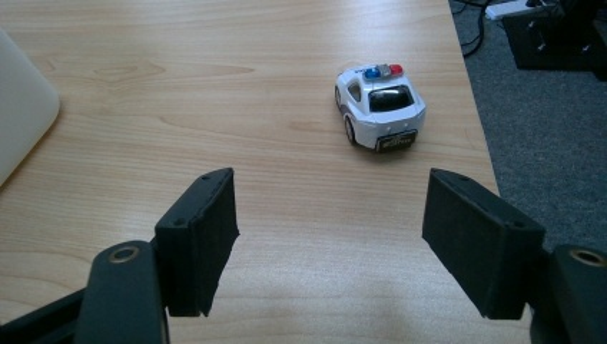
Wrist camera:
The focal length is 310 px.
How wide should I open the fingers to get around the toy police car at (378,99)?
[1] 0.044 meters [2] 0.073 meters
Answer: 1
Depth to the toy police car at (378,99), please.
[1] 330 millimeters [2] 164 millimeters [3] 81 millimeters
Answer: 2
